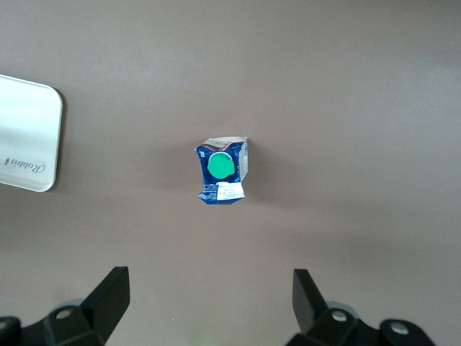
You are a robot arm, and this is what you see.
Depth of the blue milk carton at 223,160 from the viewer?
35.2 cm

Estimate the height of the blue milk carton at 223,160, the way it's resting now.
20.4 cm

